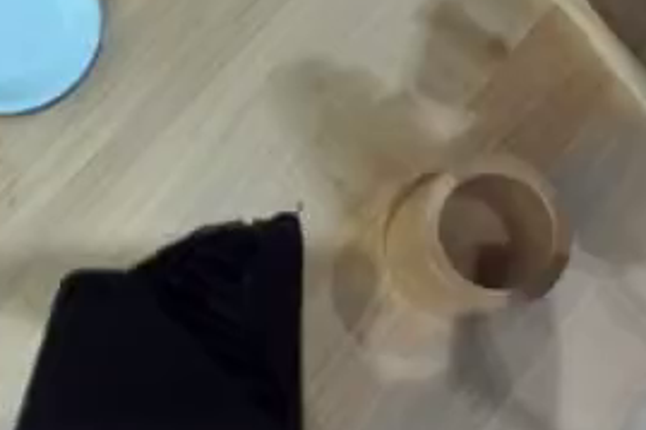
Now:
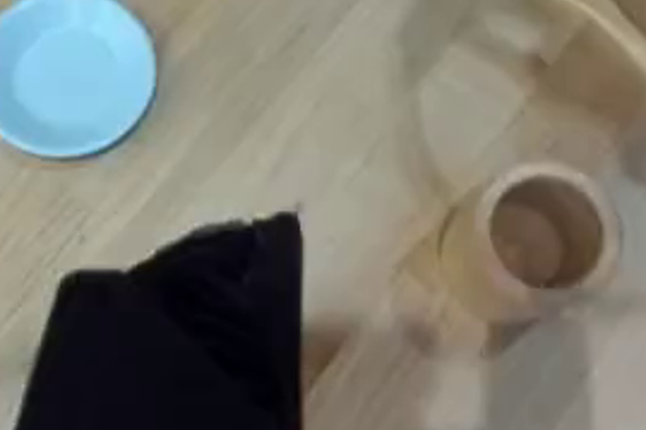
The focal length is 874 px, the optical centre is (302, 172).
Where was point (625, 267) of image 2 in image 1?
[571, 268]
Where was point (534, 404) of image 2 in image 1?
[469, 397]
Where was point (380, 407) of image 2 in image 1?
[314, 392]
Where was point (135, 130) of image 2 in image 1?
[76, 89]
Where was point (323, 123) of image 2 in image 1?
[275, 95]
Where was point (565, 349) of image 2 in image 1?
[505, 343]
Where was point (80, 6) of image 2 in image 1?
out of view
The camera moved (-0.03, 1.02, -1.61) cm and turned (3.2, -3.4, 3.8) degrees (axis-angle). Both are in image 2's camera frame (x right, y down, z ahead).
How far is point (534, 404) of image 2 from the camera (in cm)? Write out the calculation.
In image 1: (469, 397)
Lens distortion: small
Without the rotation = (469, 397) rotated by (-3.2, 3.4, -3.8) degrees = (543, 440)
Disparity in y = 440 - 404 = 36 px
Pixels from centre = 440 - 172 = 268 px
Depth = (focal length * move down - pixels from centre * move ahead) / disparity = (874 * 1.02 - 268 * (-1.61)) / 36 = (891.48 - (-431.48)) / 36 = 1322.96 / 36 = 36.7 cm
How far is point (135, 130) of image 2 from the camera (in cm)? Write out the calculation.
In image 1: (76, 89)
Lens distortion: small
Without the rotation = (76, 89) rotated by (-3.2, 3.4, -3.8) degrees = (128, 152)
Disparity in y = 152 - 130 = 22 px
Pixels from centre = 152 - 172 = -20 px
Depth = (focal length * move down - pixels from centre * move ahead) / disparity = (874 * 1.02 - (-20) * (-1.61)) / 22 = (891.48 - 32.2) / 22 = 859.28 / 22 = 39.1 cm
